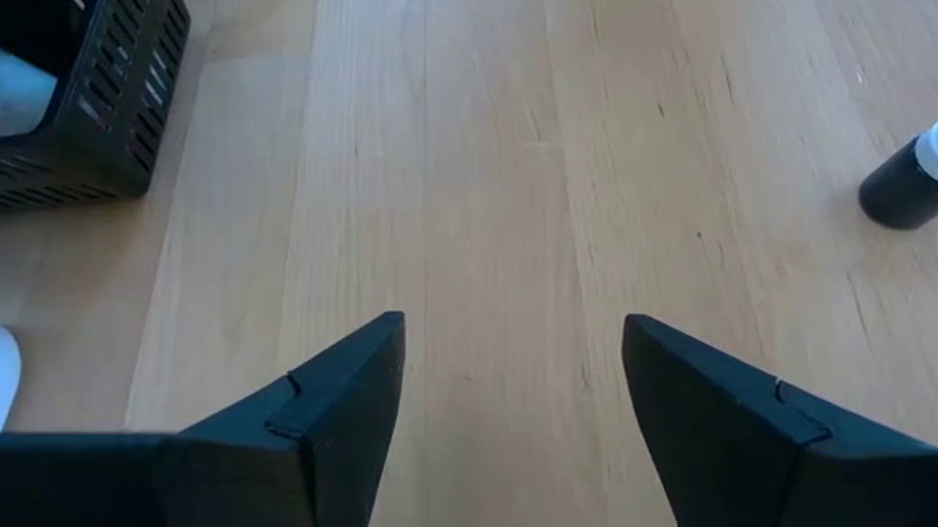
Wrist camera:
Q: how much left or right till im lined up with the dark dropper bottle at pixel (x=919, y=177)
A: 107 mm right
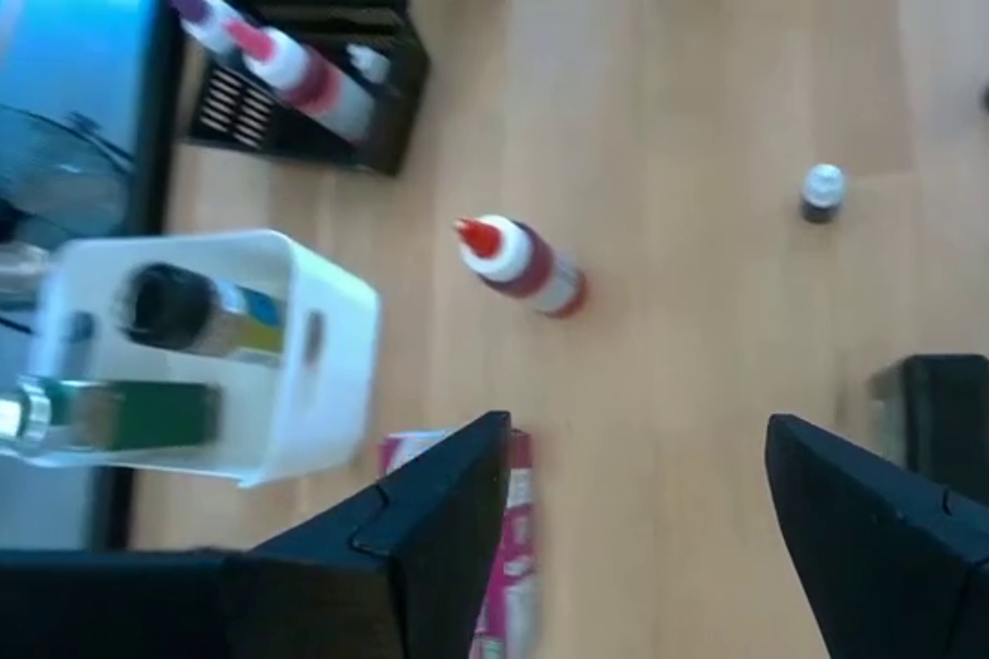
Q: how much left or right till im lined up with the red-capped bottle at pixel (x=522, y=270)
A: 38 mm left
